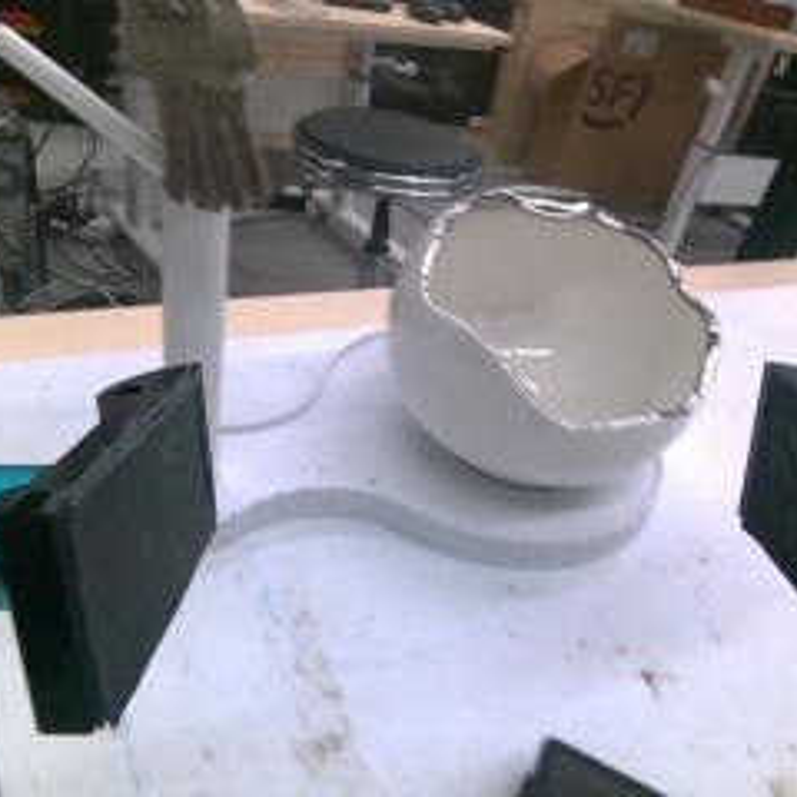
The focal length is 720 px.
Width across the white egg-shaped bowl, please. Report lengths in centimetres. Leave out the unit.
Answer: 12.3
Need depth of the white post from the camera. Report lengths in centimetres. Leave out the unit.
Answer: 22.3
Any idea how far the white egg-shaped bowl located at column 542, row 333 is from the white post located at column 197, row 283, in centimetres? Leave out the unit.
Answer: 18.4
